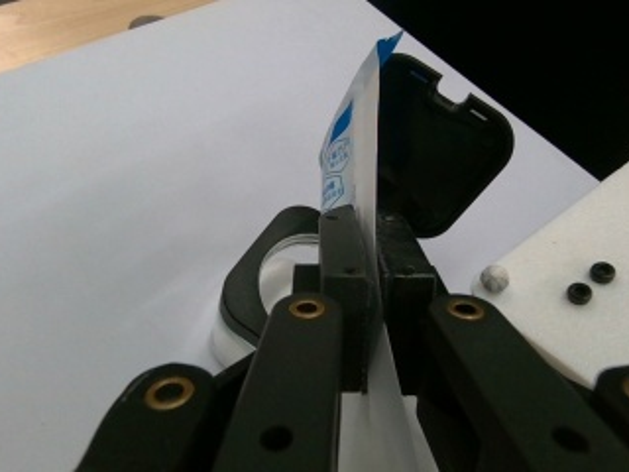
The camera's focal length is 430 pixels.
Comparing pixel (x=126, y=295) and pixel (x=240, y=42), the smaller distance from the camera belongs to pixel (x=126, y=295).
Comparing pixel (x=103, y=164) and pixel (x=111, y=24), the smaller distance from the camera belongs to pixel (x=103, y=164).
Comparing pixel (x=183, y=333) and pixel (x=443, y=400), the smaller distance from the camera belongs to pixel (x=443, y=400).
Pixel (x=128, y=136) has a depth from the camera of 309mm.
In the real scene, pixel (x=103, y=164) and pixel (x=126, y=295) are separated by 100mm, point to point.
